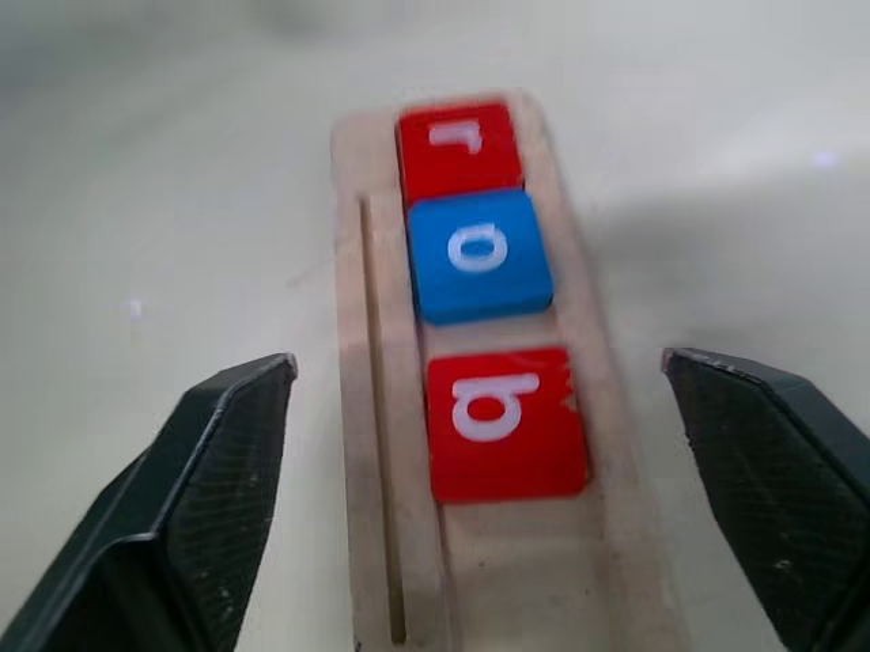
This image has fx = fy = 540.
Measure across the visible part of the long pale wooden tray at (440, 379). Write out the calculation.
True size ≈ 6.0 cm
Edge pixels: (342, 384), (614, 371)
Size in the image = √((614 - 342)² + (384 - 371)²) = 272 px
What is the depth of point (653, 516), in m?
0.104
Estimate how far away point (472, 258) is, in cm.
12.9
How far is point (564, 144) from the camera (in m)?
0.146
